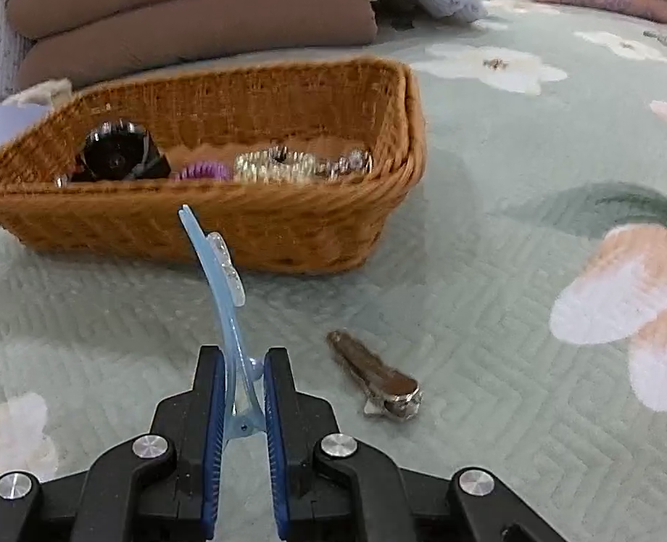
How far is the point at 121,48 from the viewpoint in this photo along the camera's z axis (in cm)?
56.3

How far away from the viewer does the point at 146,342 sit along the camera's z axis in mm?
195

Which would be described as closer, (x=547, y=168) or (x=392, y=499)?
(x=392, y=499)

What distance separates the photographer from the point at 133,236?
8.49 inches

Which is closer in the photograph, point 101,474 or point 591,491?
point 101,474

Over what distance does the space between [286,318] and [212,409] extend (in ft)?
0.37

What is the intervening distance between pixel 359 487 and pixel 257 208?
4.76 inches

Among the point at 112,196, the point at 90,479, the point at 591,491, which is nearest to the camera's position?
the point at 90,479

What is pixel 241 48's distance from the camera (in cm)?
58.7

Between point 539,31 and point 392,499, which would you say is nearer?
point 392,499

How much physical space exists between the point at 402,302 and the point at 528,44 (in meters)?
0.56

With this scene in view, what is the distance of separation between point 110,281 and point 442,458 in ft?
0.64

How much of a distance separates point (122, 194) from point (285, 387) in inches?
5.02

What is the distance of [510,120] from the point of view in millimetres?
351

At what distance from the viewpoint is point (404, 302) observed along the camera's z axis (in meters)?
0.21

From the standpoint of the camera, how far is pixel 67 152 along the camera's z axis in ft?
1.02

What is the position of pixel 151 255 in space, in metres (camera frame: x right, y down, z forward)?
(-0.101, -0.008, 0.232)

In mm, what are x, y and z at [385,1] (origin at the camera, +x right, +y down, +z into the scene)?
(115, -478, 696)

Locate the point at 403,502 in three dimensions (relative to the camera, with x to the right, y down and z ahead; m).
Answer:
(0.013, 0.038, 0.067)

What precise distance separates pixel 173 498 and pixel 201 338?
0.436 feet

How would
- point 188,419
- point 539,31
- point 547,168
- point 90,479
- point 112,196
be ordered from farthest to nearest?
point 539,31, point 547,168, point 112,196, point 188,419, point 90,479

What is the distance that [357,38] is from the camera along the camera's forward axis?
0.58m

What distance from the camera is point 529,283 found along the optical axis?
0.21 meters
